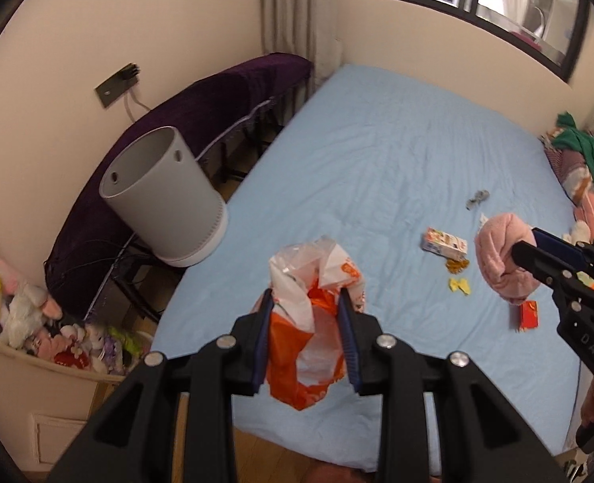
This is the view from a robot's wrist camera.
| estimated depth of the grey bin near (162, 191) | 414 mm |
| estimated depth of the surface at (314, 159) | 736 mm |
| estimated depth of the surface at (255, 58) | 1025 mm |
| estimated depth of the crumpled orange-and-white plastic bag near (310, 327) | 96 mm |
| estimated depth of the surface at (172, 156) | 409 mm |
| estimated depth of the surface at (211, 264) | 580 mm |
